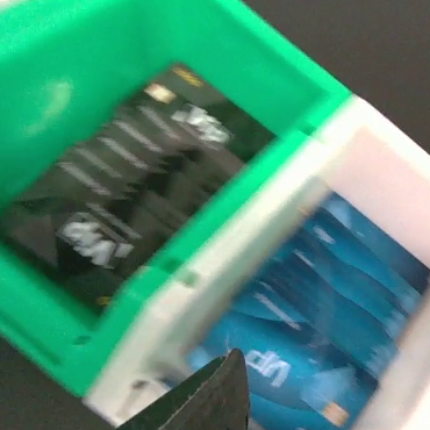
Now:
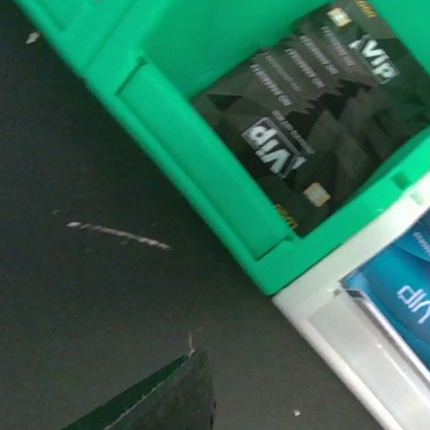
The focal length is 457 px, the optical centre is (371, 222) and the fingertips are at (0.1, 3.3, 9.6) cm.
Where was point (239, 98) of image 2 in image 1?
[51, 198]
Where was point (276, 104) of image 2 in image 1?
[91, 196]
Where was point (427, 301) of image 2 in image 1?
[278, 362]
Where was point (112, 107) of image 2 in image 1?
out of view
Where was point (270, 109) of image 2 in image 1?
[86, 203]
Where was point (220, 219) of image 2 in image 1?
[13, 331]
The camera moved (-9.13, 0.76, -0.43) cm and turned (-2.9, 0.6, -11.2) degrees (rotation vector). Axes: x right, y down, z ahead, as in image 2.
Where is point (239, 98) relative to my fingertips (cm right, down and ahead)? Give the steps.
Same point in image 1: (51, 198)
Lens distortion: small
Without the rotation = (51, 198) rotated by (2.9, -0.6, 11.2) degrees = (55, 111)
Disparity in x = 55 − 239 = -184 px
Pixels from centre = 55 − 371 = -316 px
Depth = (focal length × move right − pixels from centre × move ahead) / disparity = (457 × (-9.13) − (-316) × (-0.43)) / (-184) = (-4172.41 − 135.88) / (-184) = -4308.29 / (-184) = 23.4 cm
Right of the camera = (x − centre x) × depth / focal length = (239 − 371) × 23.4 / 457 = -6.8 cm
Down from the camera = (y − centre y) × depth / focal length = (98 − 222) × 23.4 / 457 = -6.3 cm
From the fingertips = (right, down, depth) − fingertips = (-6.8, -6.3, 23.4) − (0.1, 3.3, 9.6) = (-6.9, -9.6, 13.8) cm
Would the fingertips close on that exact spot? no
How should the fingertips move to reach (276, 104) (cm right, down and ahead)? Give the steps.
Same point in image 1: (91, 196)
Lens distortion: small
Without the rotation = (91, 196) rotated by (2.9, -0.6, 11.2) degrees = (95, 117)
Disparity in x = 95 − 276 = -181 px
Pixels from centre = 95 − 371 = -276 px
Depth = (focal length × move right − pixels from centre × move ahead) / disparity = (457 × (-9.13) − (-276) × (-0.43)) / (-181) = (-4172.41 − 118.68) / (-181) = -4291.09 / (-181) = 23.7 cm
Right of the camera = (x − centre x) × depth / focal length = (276 − 371) × 23.7 / 457 = -4.9 cm
Down from the camera = (y − centre y) × depth / focal length = (104 − 222) × 23.7 / 457 = -6.1 cm
From the fingertips = (right, down, depth) − fingertips = (-4.9, -6.1, 23.7) − (0.1, 3.3, 9.6) = (-5.0, -9.4, 14.1) cm
Would the fingertips close on that exact spot? no
